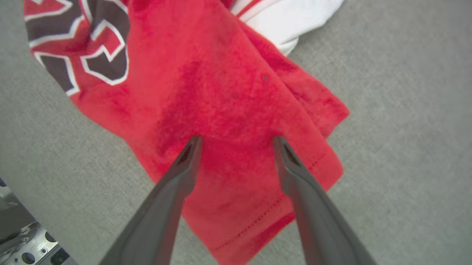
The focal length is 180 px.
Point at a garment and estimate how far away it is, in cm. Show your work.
Location: (164, 69)
Opposite edges: (125, 140), (249, 28)
Size in the image = √((249 - 125)² + (140 - 28)²) = 167 px
Actual size ≈ 10.2 cm
Depth = focal length · actual size / size in the image = 180 · 10.2 / 167 = 11.0 cm
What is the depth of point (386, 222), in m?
0.140
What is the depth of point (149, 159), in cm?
12.0
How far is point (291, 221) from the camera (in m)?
0.125
